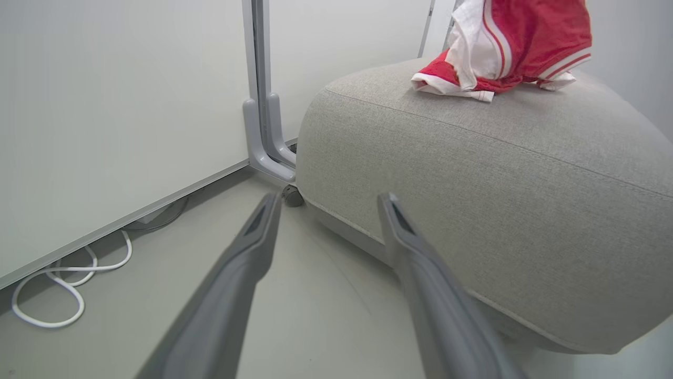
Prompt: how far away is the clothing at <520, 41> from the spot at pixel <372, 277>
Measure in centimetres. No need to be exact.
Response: 45 cm or so.

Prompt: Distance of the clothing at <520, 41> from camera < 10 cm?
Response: no

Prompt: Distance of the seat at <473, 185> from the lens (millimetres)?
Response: Depth: 310 mm.

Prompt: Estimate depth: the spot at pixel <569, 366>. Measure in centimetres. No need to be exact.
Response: 39 cm from the camera.

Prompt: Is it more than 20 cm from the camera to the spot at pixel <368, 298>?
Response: yes

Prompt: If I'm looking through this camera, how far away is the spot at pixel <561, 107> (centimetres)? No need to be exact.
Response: 34 cm, roughly.

